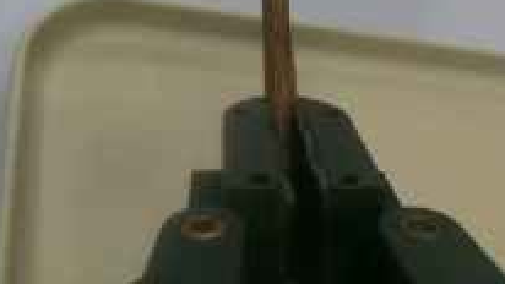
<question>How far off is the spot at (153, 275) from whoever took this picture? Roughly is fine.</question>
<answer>Its depth is about 62 mm.</answer>
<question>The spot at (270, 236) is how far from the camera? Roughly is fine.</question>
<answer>It's 76 mm away.</answer>
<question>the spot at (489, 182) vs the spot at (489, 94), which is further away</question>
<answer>The spot at (489, 94) is the farther one.</answer>
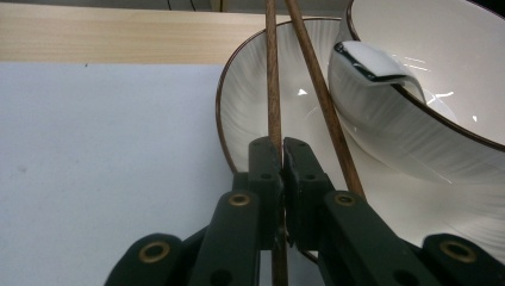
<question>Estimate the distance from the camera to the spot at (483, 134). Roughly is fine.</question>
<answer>Estimated at 141 mm.</answer>
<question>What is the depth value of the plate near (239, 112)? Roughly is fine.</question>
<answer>Roughly 145 mm from the viewpoint.</answer>
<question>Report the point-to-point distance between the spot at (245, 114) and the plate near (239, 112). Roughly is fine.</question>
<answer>Straight line: 6 mm.</answer>
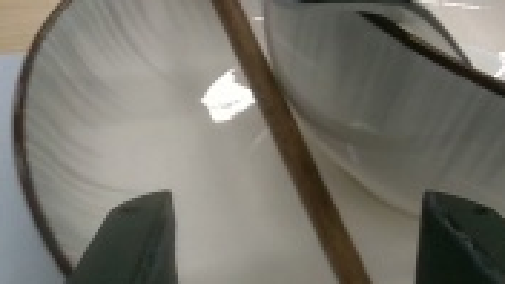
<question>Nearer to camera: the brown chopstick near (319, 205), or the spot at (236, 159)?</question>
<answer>The brown chopstick near (319, 205) is closer to the camera.</answer>
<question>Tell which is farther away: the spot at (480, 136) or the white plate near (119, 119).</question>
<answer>The white plate near (119, 119) is further.</answer>
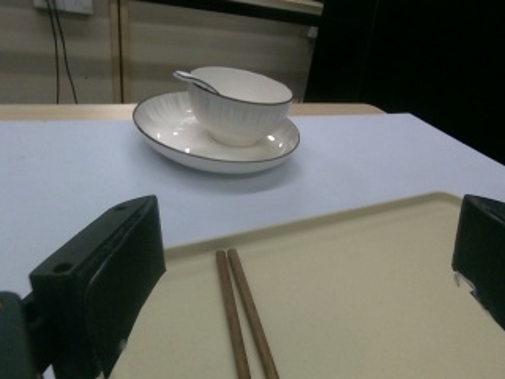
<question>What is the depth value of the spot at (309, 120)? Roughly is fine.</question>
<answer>Looks like 518 mm.</answer>
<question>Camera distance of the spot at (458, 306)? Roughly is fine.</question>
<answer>Looks like 248 mm.</answer>
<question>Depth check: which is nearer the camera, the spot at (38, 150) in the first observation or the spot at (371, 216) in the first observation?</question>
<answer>I'd say the spot at (371, 216) in the first observation.</answer>
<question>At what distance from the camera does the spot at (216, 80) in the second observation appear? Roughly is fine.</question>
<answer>Depth: 182 mm.</answer>
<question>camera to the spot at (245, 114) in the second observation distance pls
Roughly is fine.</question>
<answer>About 150 mm from the camera.</answer>
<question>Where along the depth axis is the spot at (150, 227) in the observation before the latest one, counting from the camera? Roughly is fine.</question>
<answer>Roughly 85 mm from the viewpoint.</answer>
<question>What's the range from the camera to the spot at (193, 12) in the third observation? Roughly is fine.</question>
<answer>Its depth is about 198 mm.</answer>
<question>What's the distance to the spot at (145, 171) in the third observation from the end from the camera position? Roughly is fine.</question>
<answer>The spot at (145, 171) in the third observation from the end sits about 135 mm away.</answer>
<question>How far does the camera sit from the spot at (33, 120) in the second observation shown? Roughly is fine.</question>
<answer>Approximately 139 mm.</answer>
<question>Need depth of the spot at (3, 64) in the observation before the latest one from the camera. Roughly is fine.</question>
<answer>The spot at (3, 64) in the observation before the latest one sits about 192 mm away.</answer>
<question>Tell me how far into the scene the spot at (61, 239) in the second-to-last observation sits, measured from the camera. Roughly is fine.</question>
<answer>116 mm or so.</answer>
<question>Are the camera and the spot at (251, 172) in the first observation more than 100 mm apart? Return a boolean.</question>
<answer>False</answer>
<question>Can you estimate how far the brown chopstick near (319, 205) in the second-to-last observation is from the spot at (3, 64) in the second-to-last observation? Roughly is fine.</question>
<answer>~117 mm</answer>
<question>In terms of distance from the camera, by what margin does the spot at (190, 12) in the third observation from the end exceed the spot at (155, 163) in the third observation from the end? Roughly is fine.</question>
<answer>The spot at (190, 12) in the third observation from the end is 120 mm farther back.</answer>
